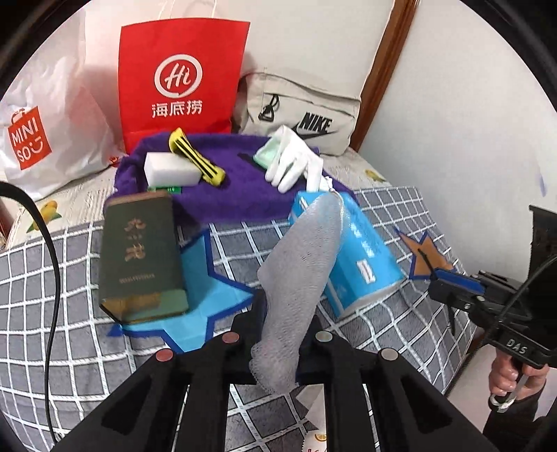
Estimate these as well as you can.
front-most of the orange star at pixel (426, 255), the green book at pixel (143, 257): the green book
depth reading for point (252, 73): 35 centimeters
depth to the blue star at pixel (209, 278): 23 centimeters
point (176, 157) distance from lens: 28 centimeters
